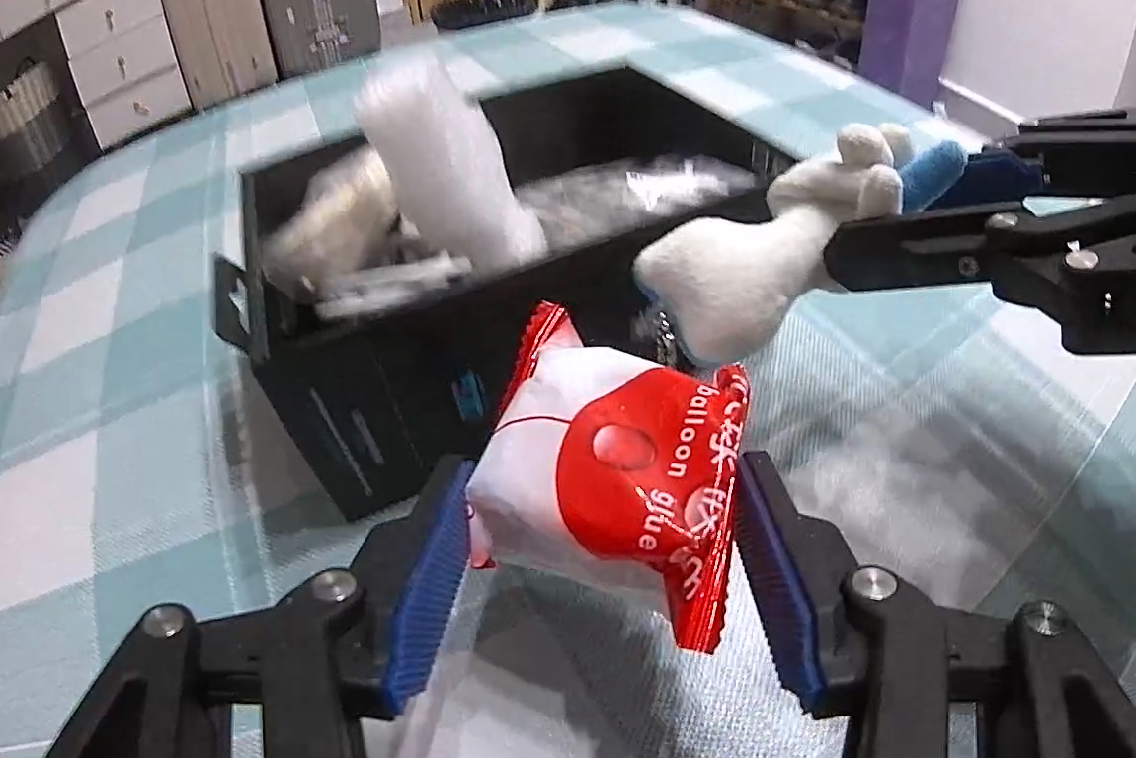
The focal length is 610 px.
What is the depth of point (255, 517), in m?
0.174
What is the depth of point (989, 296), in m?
0.252
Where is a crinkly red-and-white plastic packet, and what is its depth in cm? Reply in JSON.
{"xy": [620, 479], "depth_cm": 10.9}
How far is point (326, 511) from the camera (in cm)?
17.8
